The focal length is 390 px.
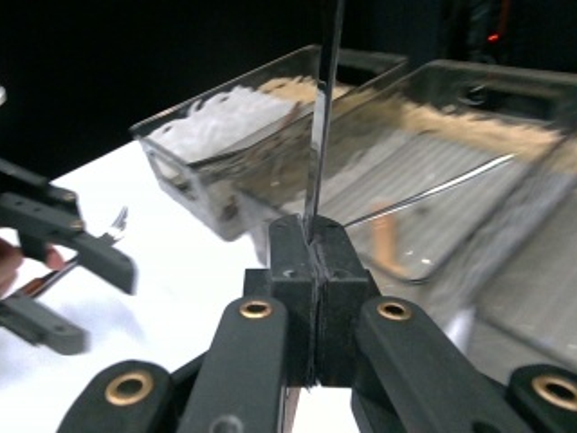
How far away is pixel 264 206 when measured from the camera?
258 mm

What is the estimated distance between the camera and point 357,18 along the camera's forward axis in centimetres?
141.4

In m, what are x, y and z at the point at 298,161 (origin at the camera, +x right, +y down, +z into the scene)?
(0.008, -0.045, 0.324)

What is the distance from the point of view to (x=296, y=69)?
51.5cm

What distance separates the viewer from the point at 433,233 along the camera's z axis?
12.52 inches

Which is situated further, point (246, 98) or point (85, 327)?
point (246, 98)

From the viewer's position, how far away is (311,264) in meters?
0.086

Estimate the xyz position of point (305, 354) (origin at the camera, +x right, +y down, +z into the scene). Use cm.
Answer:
(0.3, 2.8, 8.1)

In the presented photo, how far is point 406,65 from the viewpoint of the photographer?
1.369 ft

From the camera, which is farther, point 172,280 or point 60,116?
point 60,116

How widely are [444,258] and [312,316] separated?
13.6 cm

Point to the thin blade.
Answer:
(323, 116)

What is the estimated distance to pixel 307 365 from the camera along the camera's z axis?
81mm

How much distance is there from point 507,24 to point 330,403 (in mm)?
1863

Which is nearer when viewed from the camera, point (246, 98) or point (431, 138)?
point (431, 138)

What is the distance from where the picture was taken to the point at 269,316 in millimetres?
70

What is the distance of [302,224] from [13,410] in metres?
0.268

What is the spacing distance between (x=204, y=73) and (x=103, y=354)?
0.818m
